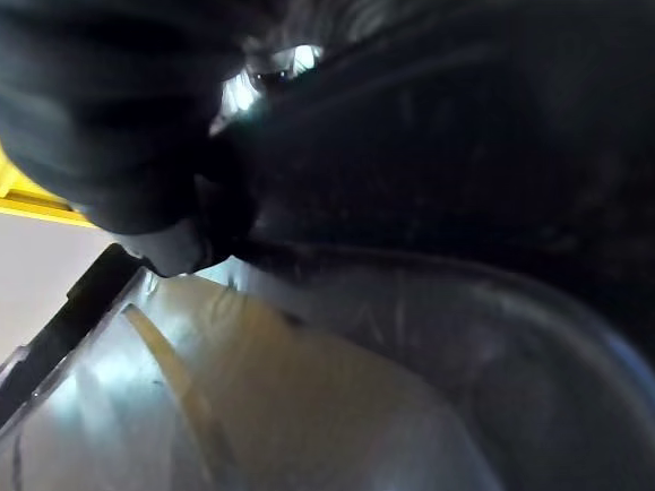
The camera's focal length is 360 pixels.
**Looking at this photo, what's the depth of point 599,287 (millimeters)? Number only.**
55

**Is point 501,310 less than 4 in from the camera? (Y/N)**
Y.

